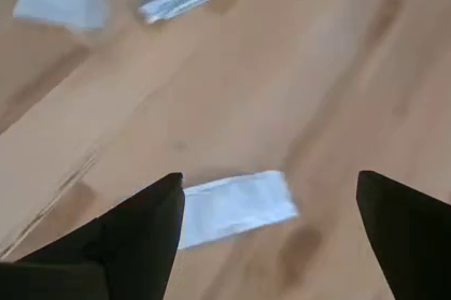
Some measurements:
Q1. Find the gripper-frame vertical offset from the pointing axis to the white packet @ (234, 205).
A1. Down: 0.048 meters.

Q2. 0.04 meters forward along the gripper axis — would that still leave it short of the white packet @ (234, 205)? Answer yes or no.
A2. Yes.

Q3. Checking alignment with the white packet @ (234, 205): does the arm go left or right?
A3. Left.

